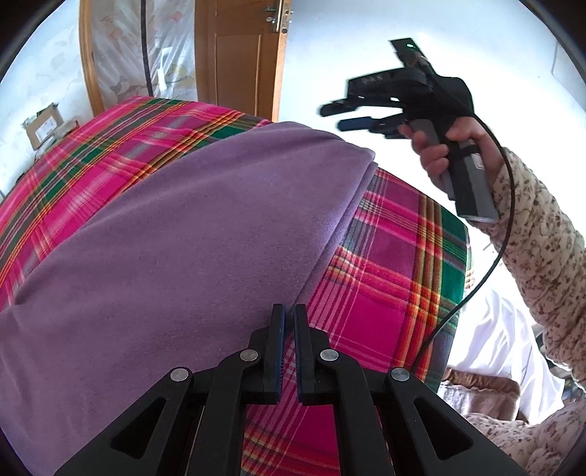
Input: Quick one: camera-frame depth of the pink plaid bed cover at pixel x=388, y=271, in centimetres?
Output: Around 15.7 cm
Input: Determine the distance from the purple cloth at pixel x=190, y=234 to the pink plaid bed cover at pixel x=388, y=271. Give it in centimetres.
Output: Around 14.5 cm
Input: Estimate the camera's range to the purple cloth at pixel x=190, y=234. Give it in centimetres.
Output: Around 14.5 cm
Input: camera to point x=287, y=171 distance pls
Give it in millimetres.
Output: Around 197 mm
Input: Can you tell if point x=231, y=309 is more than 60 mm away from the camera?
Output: Yes
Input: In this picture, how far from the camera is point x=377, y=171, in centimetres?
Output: Around 22.9 cm
